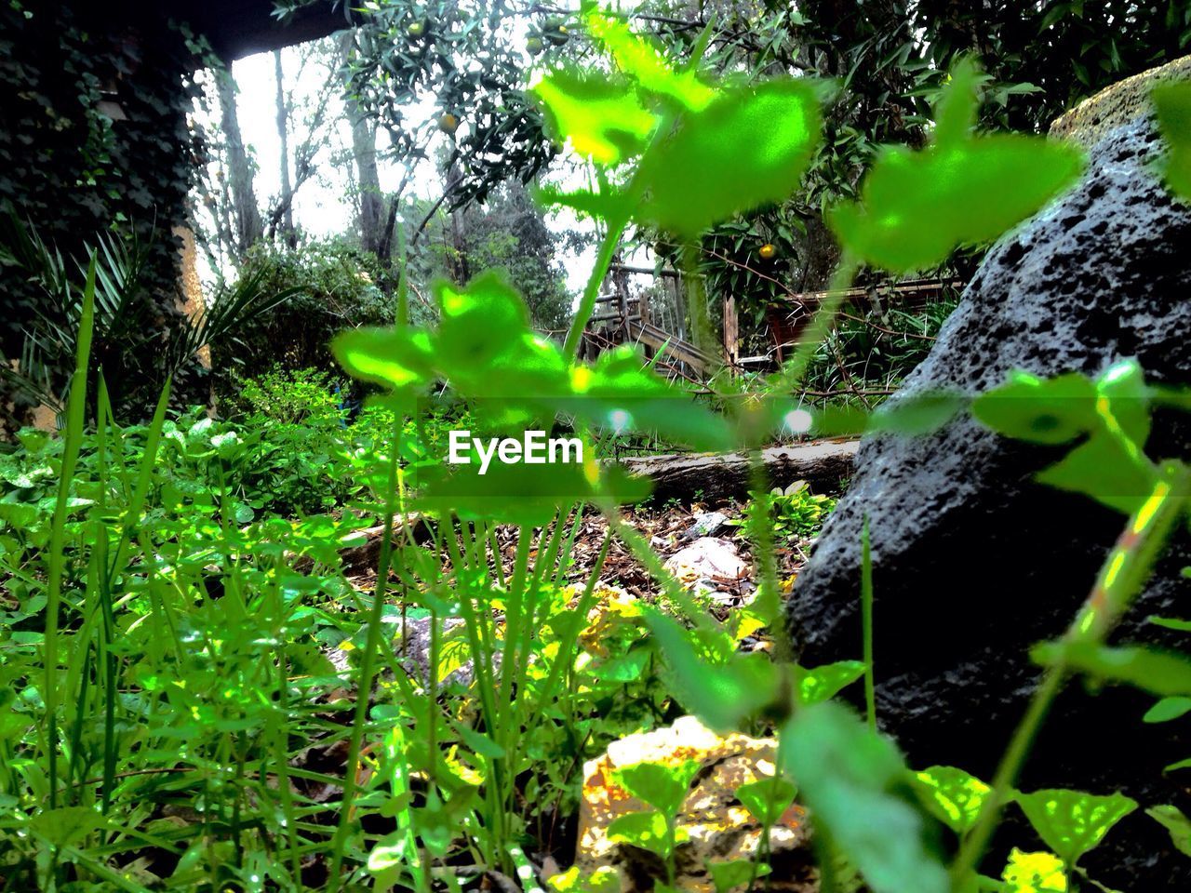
### which one is more distant the leafy plant at (791, 511) or the fallen log
the fallen log

